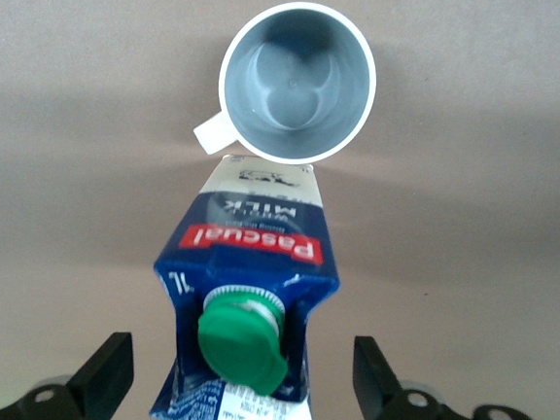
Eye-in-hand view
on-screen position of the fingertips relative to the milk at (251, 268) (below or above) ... Below.
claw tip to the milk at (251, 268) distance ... 2.0 inches.
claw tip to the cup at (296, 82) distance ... 8.0 inches.
